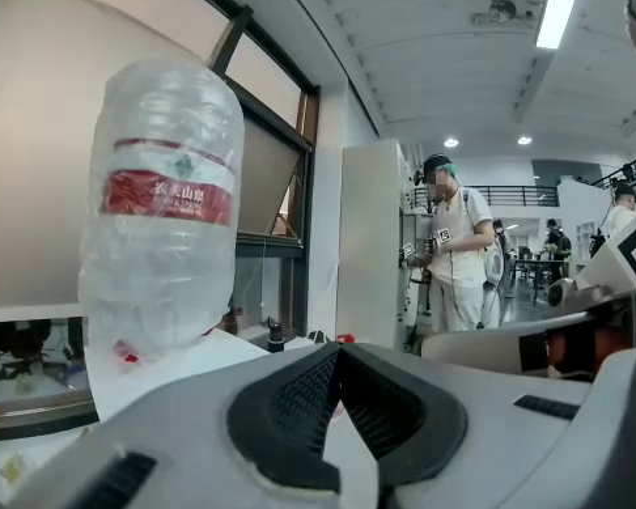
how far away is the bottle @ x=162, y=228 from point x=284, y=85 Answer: 1.71 meters
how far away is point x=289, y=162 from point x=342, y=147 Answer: 0.43 meters
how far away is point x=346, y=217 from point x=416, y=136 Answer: 1.91 meters
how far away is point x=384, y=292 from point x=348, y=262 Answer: 0.32 meters
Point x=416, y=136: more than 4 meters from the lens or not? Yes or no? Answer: no
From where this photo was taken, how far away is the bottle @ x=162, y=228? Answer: 0.22 meters
